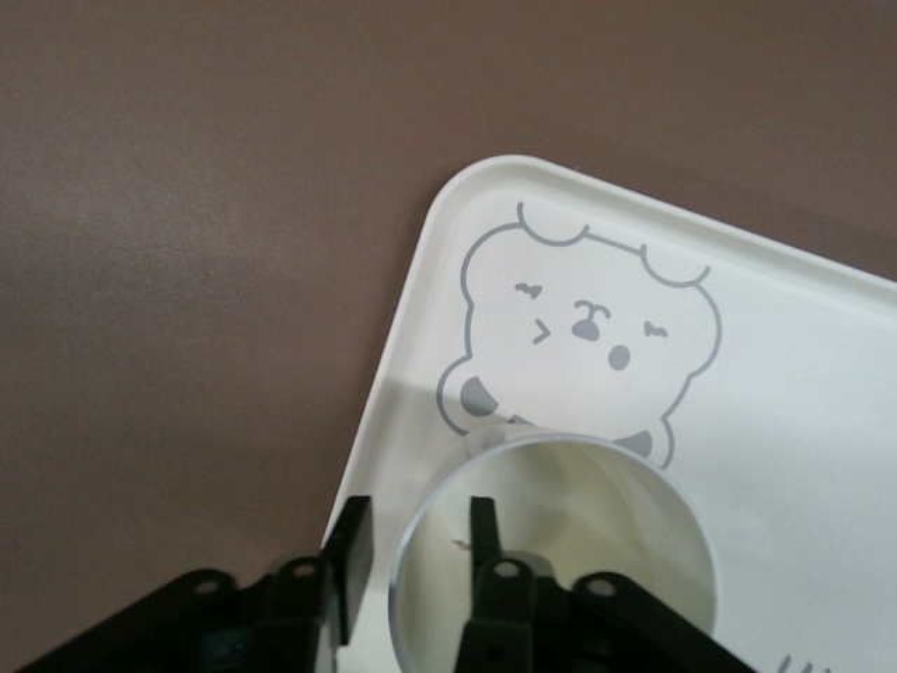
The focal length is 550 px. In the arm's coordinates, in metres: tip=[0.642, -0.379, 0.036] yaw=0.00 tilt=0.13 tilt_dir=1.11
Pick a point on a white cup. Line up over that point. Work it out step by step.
White cup: pixel (580, 504)
Where the gripper would land: (418, 548)
Offset right in the picture ≈ 0.057 m
Offset up in the picture ≈ 0.004 m
Picture right, in the arm's axes = (cos(yaw), sin(yaw)) = (cos(0.00), sin(0.00)) = (1.000, 0.000)
Picture up, in the arm's axes = (-sin(yaw), cos(yaw)) = (0.000, 1.000)
Move = offset right × picture right + offset up × picture up = 0.057 × (1.000, 0.000) + 0.004 × (0.000, 1.000) = (0.057, 0.004) m
Goal = tip + move = (0.642, -0.379) + (0.057, 0.004) = (0.699, -0.375) m
Length of the move = √(0.057² + 0.004²) = 0.057 m
Lined up before the move (within 0.02 m)? 0.057 ≥ 0.02, so no
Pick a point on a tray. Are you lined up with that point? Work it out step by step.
Tray: pixel (571, 302)
Where the gripper would land: (418, 548)
Offset right in the picture ≈ 0.059 m
Offset up in the picture ≈ 0.078 m
Picture right, in the arm's axes = (cos(yaw), sin(yaw)) = (cos(0.00), sin(0.00)) = (1.000, 0.000)
Picture up, in the arm's axes = (-sin(yaw), cos(yaw)) = (0.000, 1.000)
Move = offset right × picture right + offset up × picture up = 0.059 × (1.000, 0.000) + 0.078 × (0.000, 1.000) = (0.059, 0.078) m
Goal = tip + move = (0.642, -0.379) + (0.059, 0.078) = (0.701, -0.301) m
Length of the move = √(0.059² + 0.078²) = 0.098 m
Lined up (within 0.02 m)? 0.098 ≥ 0.02, so no
